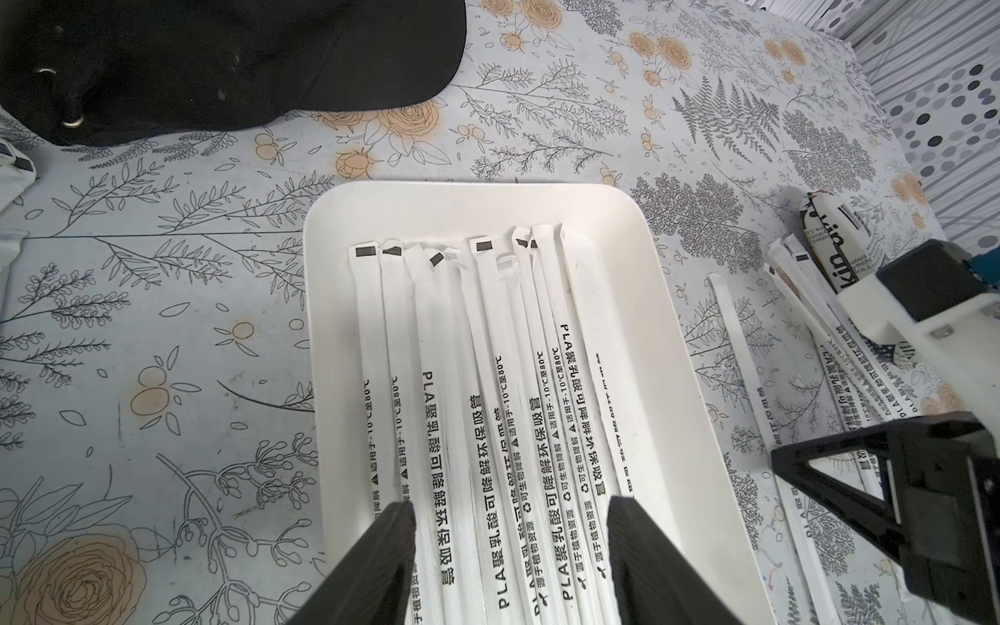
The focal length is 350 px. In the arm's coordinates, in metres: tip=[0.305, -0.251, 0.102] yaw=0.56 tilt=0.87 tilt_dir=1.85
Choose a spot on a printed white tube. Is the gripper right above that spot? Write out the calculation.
Printed white tube: at (397, 285)
Going straight down, the gripper lands at: (451, 487)
Error right in the image ≈ -0.034 m
Error up in the image ≈ 0.093 m
Image right, in the arm's axes = (cos(yaw), sin(yaw)) = (cos(0.56), sin(0.56)) = (0.847, 0.531)
Image up, in the arm's axes = (-sin(yaw), cos(yaw)) = (-0.531, 0.847)
Move = error right · image right + error up · image up = -0.034 · (0.847, 0.531) + 0.093 · (-0.531, 0.847) = (-0.078, 0.061) m
Goal = tip + move = (0.305, -0.251) + (-0.078, 0.061) = (0.227, -0.190) m
Distance to move = √((-0.078)² + 0.061²) = 0.099 m
Lined up (within 0.02 m)? 0.099 ≥ 0.02, so no
